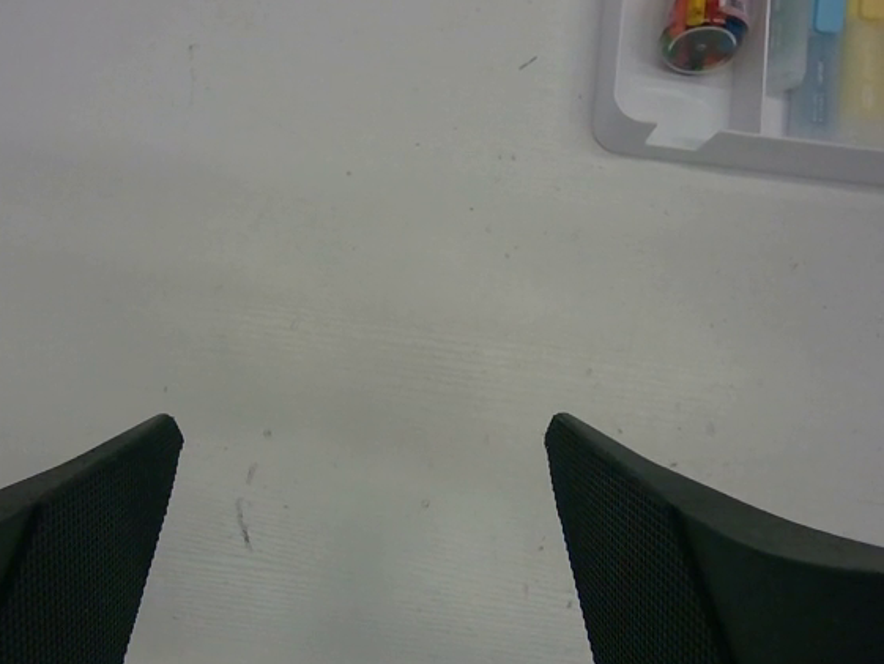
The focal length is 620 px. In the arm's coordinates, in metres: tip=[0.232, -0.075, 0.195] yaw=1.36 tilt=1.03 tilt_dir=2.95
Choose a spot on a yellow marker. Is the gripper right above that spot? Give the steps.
Yellow marker: at (697, 13)
Where the gripper would land: (379, 469)
Error right in the picture ≈ 0.165 m
Error up in the picture ≈ 0.231 m
Picture right, in the arm's axes = (cos(yaw), sin(yaw)) = (cos(1.36), sin(1.36)) = (0.209, 0.978)
Picture up, in the arm's axes = (-sin(yaw), cos(yaw)) = (-0.978, 0.209)
Move = error right × picture right + error up × picture up = 0.165 × (0.209, 0.978) + 0.231 × (-0.978, 0.209) = (-0.191, 0.210) m
Target = tip + move = (0.232, -0.075) + (-0.191, 0.210) = (0.041, 0.135) m
Distance to move = √((-0.191)² + 0.210²) = 0.284 m
Lined up (within 0.02 m)? 0.284 ≥ 0.02, so no
